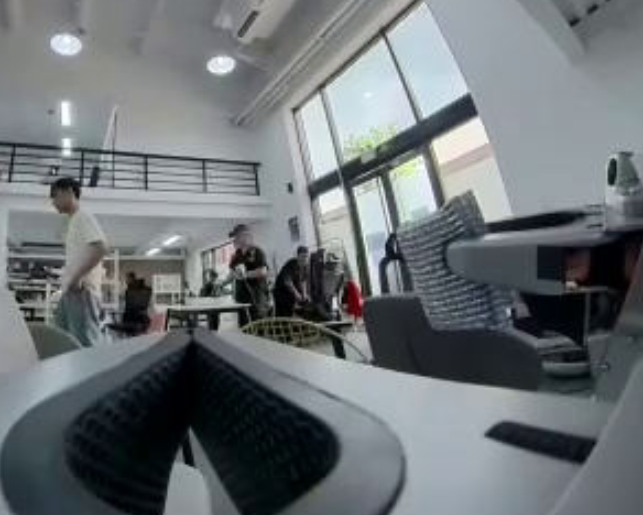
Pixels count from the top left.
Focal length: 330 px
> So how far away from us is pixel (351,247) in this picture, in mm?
5861 millimetres.
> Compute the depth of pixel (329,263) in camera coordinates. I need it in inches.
It's roughly 204.0 inches from the lens.
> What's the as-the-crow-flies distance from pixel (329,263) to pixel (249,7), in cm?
My estimate is 397.3 centimetres.
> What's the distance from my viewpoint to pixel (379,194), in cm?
Looks like 537.2 centimetres.
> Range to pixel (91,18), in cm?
It's 391.9 centimetres away.
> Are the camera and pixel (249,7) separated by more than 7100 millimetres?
No.
